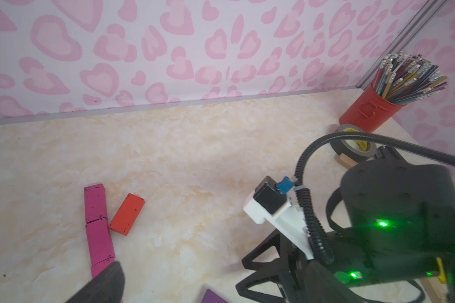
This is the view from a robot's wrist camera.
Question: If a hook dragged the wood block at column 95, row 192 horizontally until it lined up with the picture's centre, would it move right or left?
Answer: right

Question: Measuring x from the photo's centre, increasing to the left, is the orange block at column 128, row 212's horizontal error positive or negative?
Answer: positive

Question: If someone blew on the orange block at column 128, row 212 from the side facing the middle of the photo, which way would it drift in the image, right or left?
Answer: left

